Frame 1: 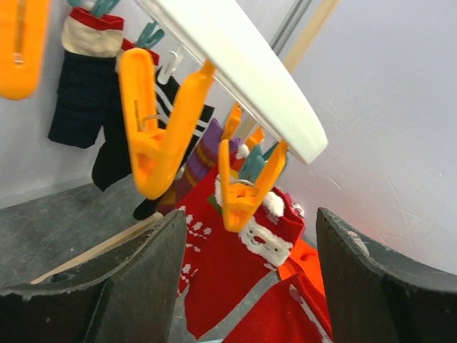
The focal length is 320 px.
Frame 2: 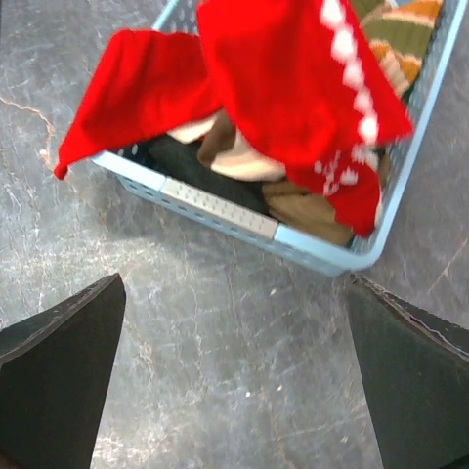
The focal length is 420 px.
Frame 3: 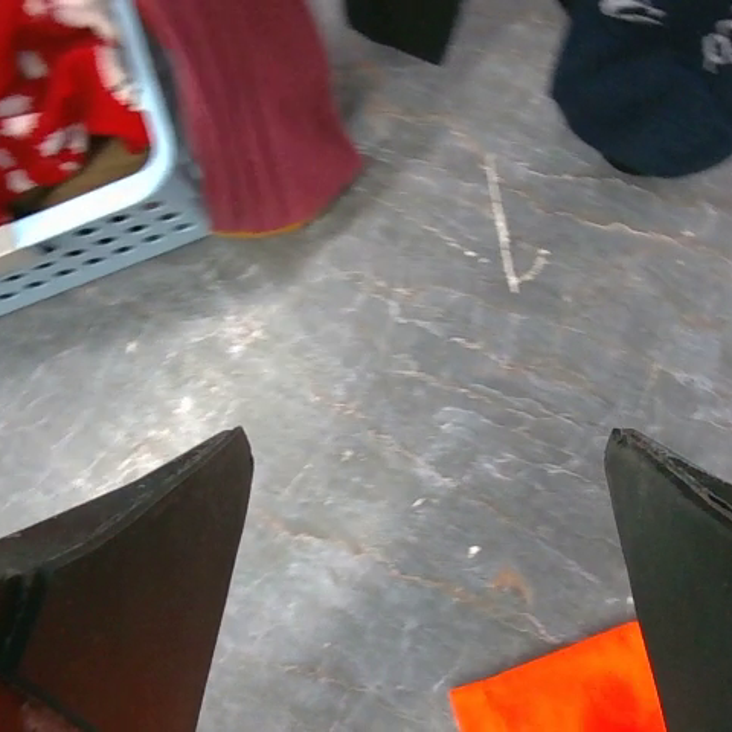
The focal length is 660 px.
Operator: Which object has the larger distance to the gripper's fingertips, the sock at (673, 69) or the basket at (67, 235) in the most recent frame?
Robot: basket
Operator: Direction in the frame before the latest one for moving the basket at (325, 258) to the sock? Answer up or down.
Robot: up
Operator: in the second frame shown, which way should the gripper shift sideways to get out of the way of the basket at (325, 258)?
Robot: left
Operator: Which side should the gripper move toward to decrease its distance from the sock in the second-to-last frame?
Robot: left
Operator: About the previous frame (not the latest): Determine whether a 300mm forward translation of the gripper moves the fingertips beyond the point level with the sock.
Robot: Yes
